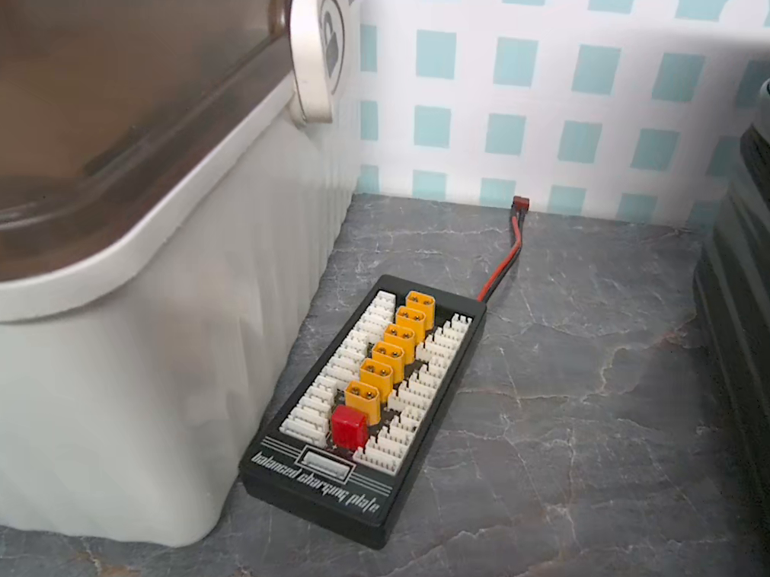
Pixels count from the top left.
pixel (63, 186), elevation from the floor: 142 millimetres
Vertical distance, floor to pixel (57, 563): 0 millimetres
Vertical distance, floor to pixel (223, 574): 0 millimetres
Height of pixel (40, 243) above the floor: 134 millimetres
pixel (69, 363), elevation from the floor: 102 millimetres
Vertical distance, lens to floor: 196 millimetres
